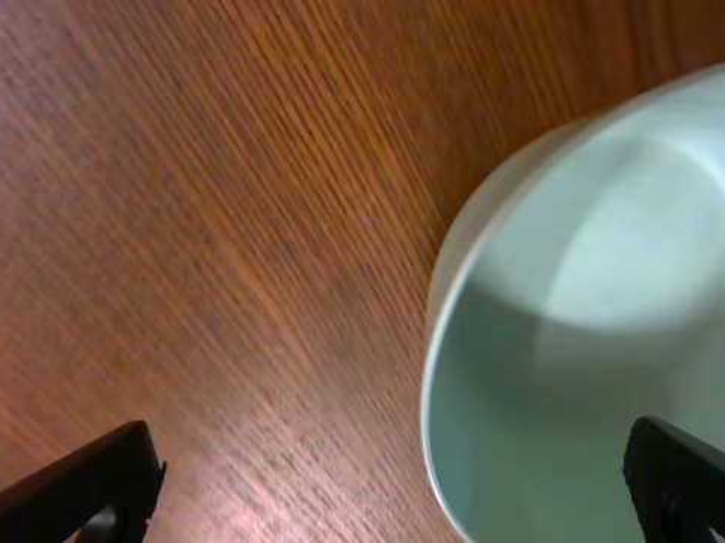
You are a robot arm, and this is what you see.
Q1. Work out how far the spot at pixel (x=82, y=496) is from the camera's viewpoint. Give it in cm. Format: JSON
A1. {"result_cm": 7.6}

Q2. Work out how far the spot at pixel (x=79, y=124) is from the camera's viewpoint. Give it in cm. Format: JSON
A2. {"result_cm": 11.4}

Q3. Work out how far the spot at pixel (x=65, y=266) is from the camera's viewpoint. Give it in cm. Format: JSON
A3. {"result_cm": 12.5}

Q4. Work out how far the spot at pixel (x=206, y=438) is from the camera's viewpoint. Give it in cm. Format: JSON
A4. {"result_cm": 14.4}

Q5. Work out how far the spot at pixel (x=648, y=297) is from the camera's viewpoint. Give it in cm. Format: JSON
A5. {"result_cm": 13.8}

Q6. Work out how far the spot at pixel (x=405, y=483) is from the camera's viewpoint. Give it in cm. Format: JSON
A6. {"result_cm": 15.5}

